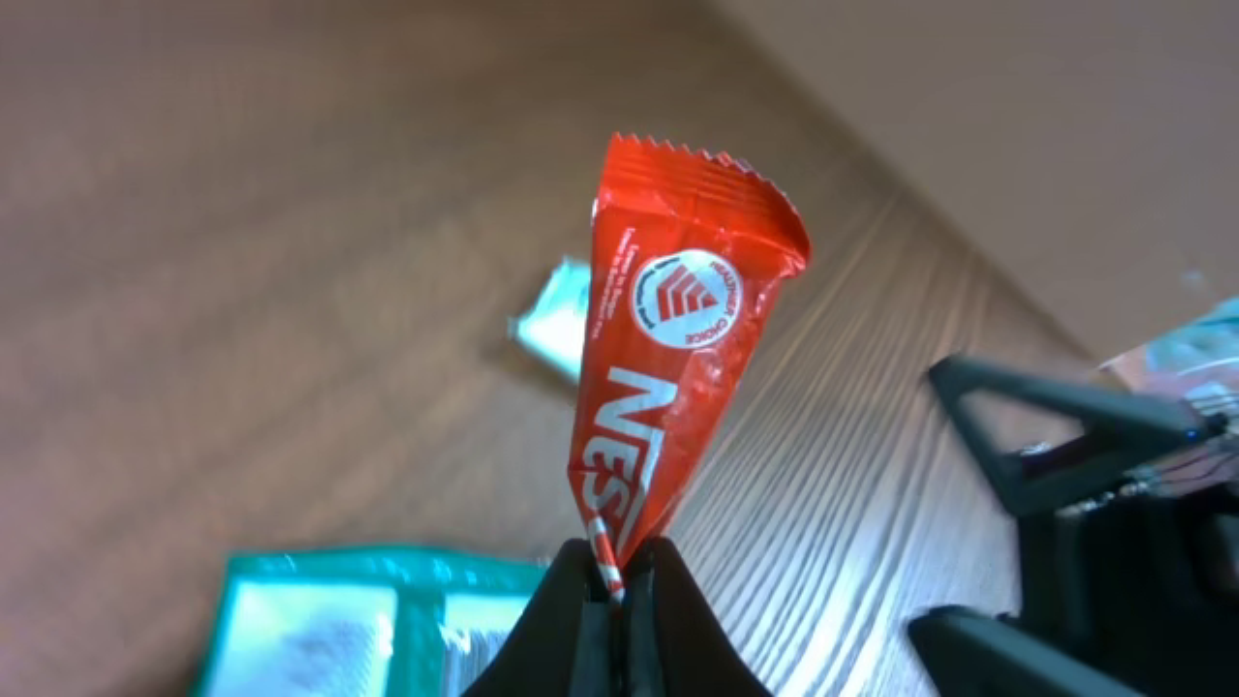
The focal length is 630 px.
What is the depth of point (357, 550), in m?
0.267
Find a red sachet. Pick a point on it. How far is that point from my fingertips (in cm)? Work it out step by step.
Where the fingertips would meet: at (615, 572), depth ≈ 9.5 cm
Red sachet: at (699, 231), depth ≈ 8.5 cm
Ahead = object depth − fingertip depth = 8.5 − 9.5 = -1.0 cm
Right of the fingertips ≈ 1.2 cm
Down from the fingertips ≈ -5.0 cm
Distance = √(ahead² + right² + down²) = √((-1.0)² + 1.2² + (-5.0)²) = 5.2 cm
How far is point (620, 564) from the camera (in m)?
0.086
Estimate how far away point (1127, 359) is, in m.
0.683
